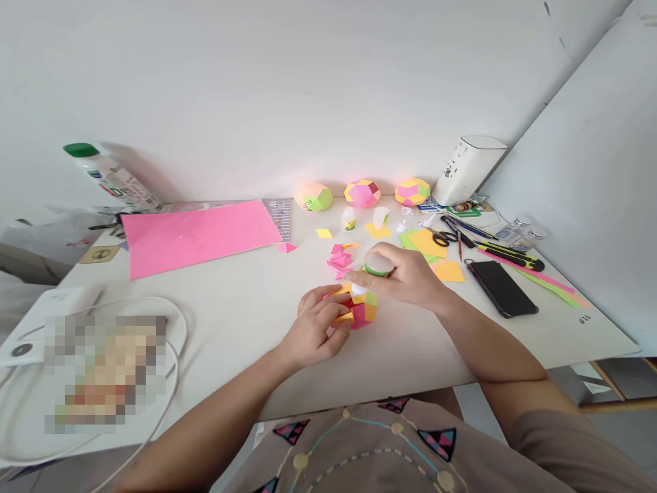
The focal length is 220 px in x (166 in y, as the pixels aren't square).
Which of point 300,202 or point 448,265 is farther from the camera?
point 300,202

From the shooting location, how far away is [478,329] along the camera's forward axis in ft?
0.735

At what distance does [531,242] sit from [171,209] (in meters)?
0.903

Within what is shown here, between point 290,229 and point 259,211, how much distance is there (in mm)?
115

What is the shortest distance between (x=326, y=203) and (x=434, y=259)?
31.7cm

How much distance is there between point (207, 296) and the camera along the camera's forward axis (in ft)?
1.444

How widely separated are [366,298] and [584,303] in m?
0.454

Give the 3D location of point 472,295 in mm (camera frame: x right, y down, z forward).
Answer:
(287, 128, 398)

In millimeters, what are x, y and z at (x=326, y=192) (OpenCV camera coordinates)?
(-1, -174, 542)

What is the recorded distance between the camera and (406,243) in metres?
0.497

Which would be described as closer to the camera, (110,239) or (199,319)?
(199,319)

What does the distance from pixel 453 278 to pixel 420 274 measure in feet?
0.891

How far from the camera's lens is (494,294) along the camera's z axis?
38.3cm

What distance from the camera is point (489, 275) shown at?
0.414m

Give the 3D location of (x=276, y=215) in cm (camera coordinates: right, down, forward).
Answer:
(-13.0, -10.4, 58.6)

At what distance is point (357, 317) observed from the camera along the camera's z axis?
30.5 centimetres

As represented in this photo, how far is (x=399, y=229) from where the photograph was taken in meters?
0.528

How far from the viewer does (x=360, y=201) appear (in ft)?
1.841

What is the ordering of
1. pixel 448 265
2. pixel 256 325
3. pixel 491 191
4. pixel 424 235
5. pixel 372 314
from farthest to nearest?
1. pixel 491 191
2. pixel 424 235
3. pixel 448 265
4. pixel 256 325
5. pixel 372 314

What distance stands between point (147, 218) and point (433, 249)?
672 millimetres

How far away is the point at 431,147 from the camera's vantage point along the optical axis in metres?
0.547

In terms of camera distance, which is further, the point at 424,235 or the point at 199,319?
the point at 424,235

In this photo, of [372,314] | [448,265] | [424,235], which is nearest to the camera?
[372,314]
